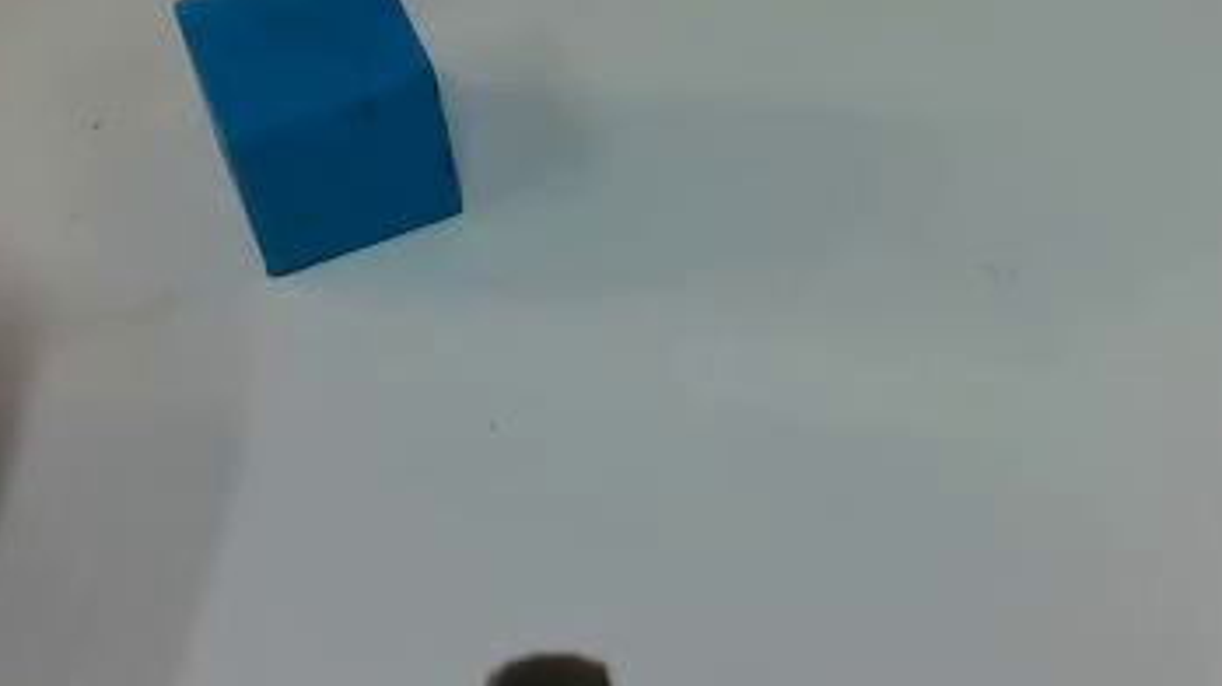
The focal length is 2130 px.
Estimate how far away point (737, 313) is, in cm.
49.1
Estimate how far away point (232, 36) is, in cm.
48.7
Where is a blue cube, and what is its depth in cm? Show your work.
Pixel: (306, 50)
Endpoints: (222, 140), (431, 68)
Size in the image = sqrt((431 - 222)^2 + (140 - 68)^2) = 221 px
True size ≈ 4.8 cm
Depth = focal length * true size / size in the image = 2130 * 4.8 / 221 = 46.3 cm
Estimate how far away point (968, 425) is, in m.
0.468
